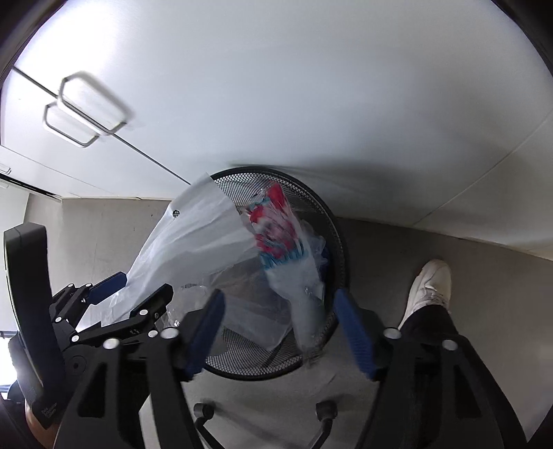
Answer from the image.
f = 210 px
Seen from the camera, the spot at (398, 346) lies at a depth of 61 millimeters.
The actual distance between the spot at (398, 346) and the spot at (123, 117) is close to 310 millimeters.
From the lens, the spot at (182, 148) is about 258 millimeters away.
